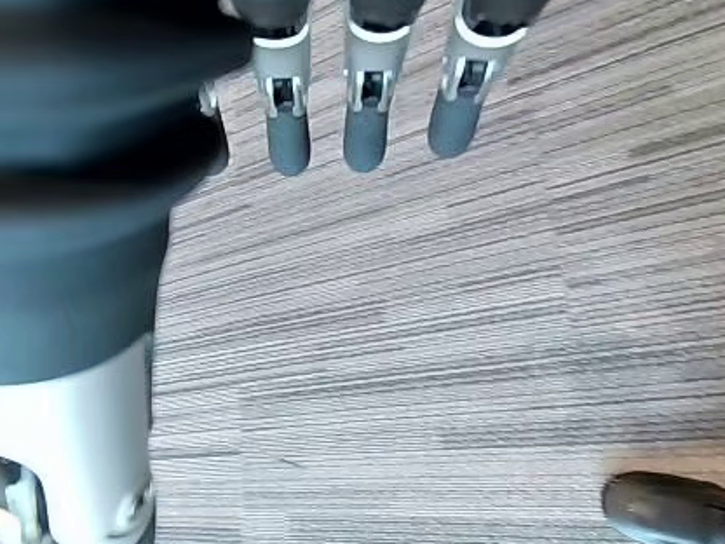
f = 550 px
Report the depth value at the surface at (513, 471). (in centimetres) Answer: Around 64.2 cm
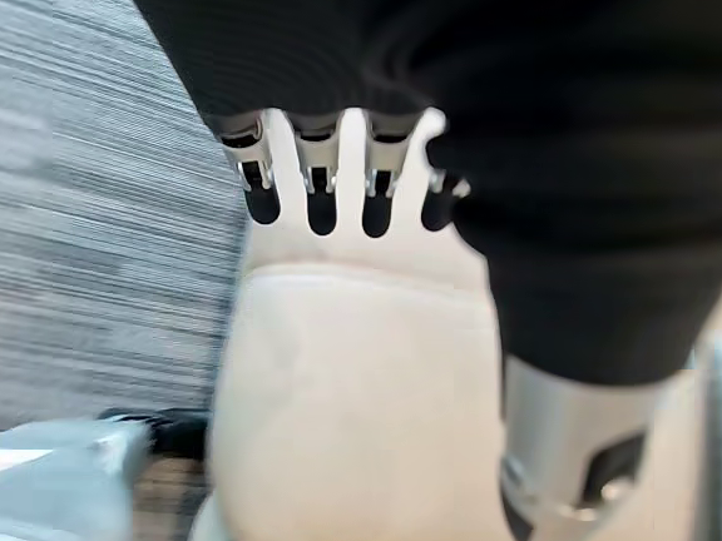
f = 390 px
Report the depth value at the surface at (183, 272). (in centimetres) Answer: Around 59.5 cm
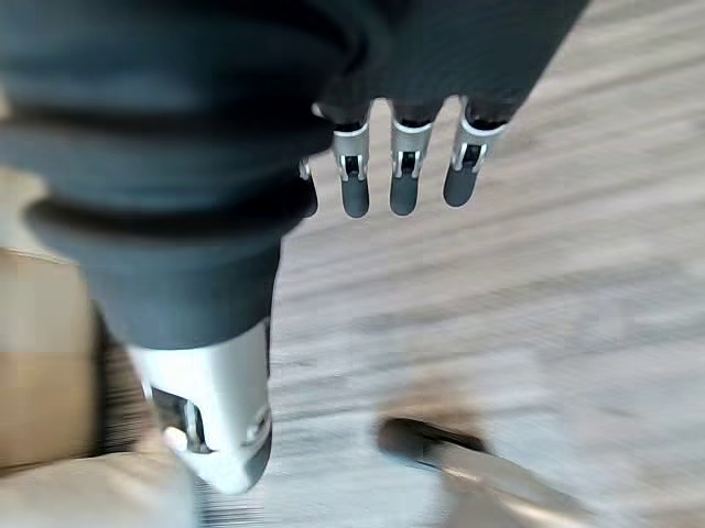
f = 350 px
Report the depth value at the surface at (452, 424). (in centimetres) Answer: Around 55.9 cm
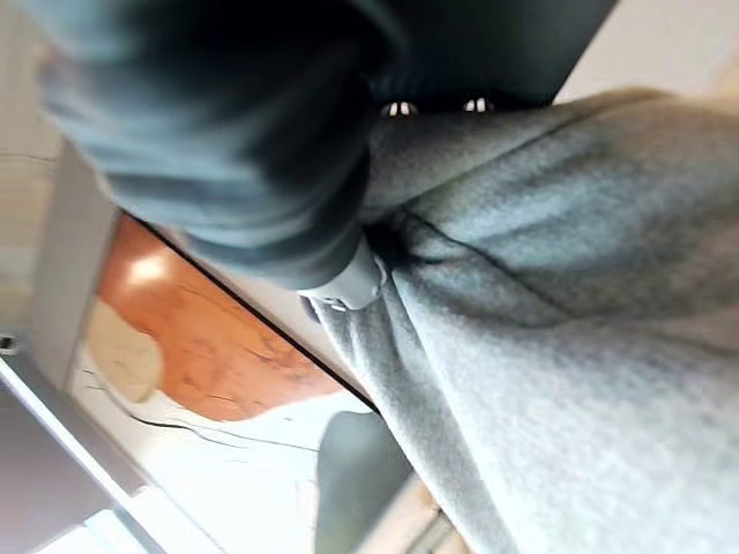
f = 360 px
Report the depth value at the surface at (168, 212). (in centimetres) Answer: Around 6.3 cm
